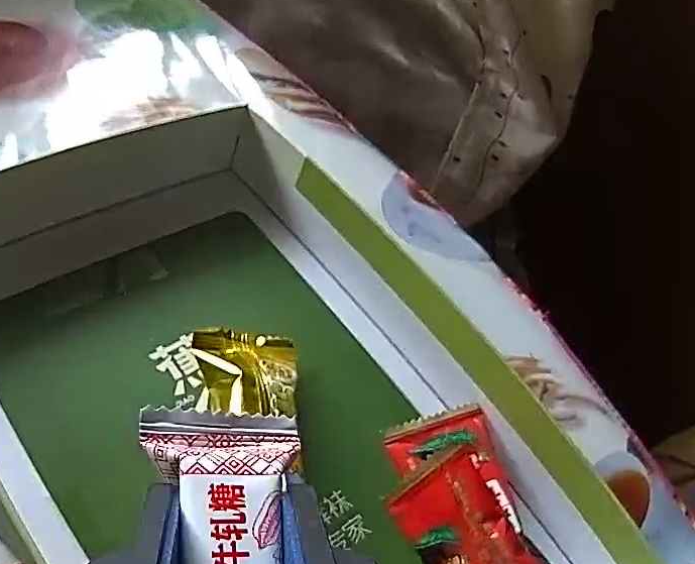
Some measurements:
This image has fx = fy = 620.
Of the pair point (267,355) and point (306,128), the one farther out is point (306,128).
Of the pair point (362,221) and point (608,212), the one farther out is point (608,212).
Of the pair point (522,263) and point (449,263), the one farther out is point (522,263).
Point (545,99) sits 587 millimetres from the camera.
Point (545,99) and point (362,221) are 447 millimetres apart.
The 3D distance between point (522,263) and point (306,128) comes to 619 millimetres.
